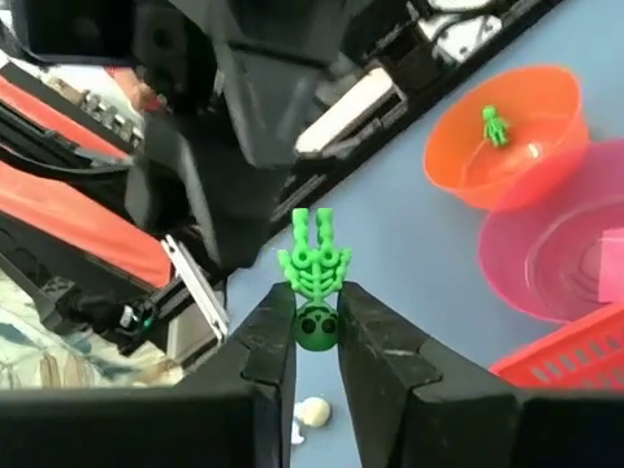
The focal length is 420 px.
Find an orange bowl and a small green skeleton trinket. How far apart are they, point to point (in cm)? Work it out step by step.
Orange bowl: pixel (475, 169), depth ≈ 37.3 cm
Small green skeleton trinket: pixel (497, 125), depth ≈ 35.6 cm
Offset in the image plane ≈ 3.7 cm
Depth offset = 37.3 - 35.6 = 1.7 cm
Straight-line distance = √(offset in the image plane² + depth offset²) = √(3.7² + 1.7²) = 4.1 cm
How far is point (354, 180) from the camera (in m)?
0.52
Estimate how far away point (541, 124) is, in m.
0.34
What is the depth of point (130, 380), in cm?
206.4
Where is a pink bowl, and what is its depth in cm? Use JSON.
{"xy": [544, 261], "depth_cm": 28.0}
